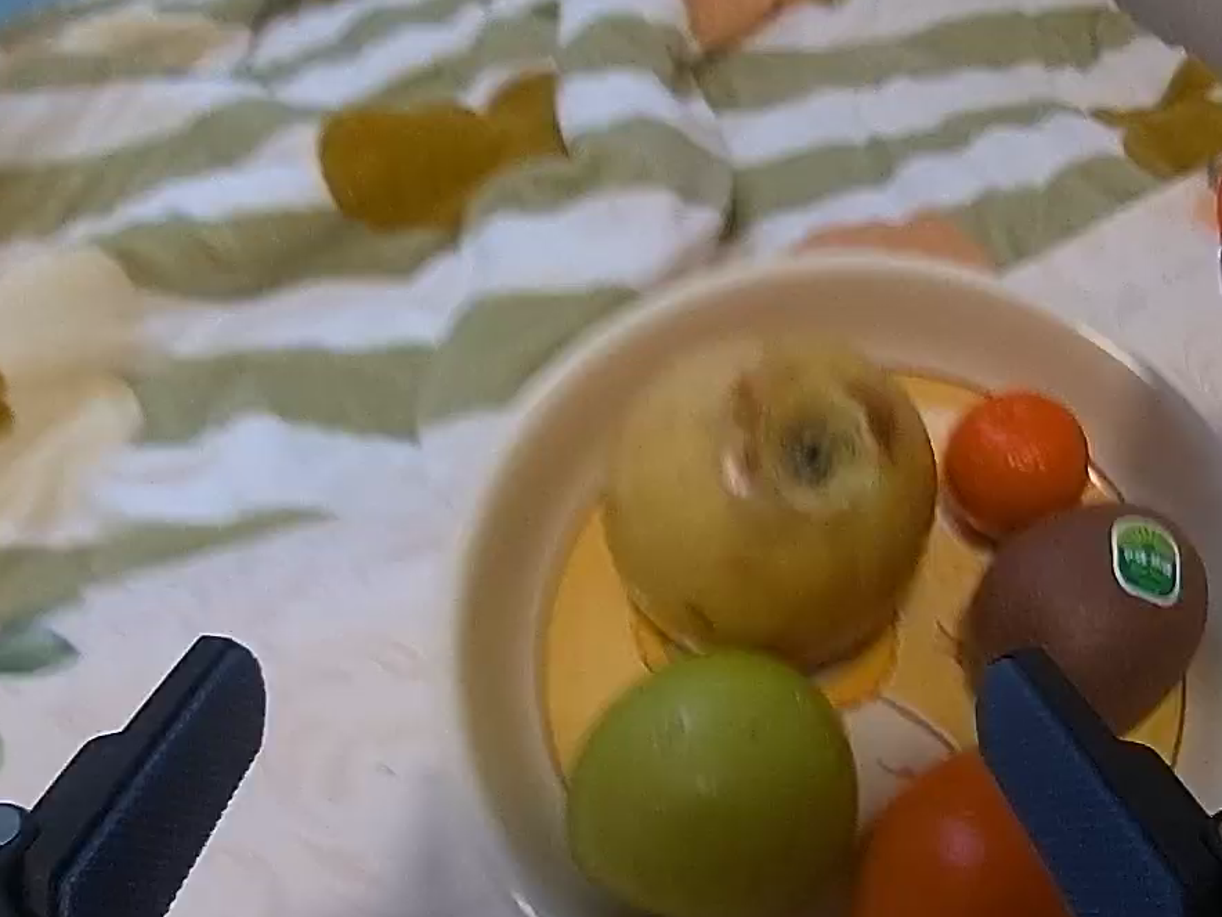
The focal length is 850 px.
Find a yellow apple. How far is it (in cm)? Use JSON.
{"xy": [767, 497], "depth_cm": 15.2}
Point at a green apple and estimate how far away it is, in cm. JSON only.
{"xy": [707, 787], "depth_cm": 13.2}
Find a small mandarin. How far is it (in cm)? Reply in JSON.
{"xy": [1018, 457], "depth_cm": 18.4}
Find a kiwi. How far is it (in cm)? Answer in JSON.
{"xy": [1094, 602], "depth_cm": 14.9}
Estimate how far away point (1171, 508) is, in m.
0.192
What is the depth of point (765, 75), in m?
0.658
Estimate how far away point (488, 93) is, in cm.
63.4
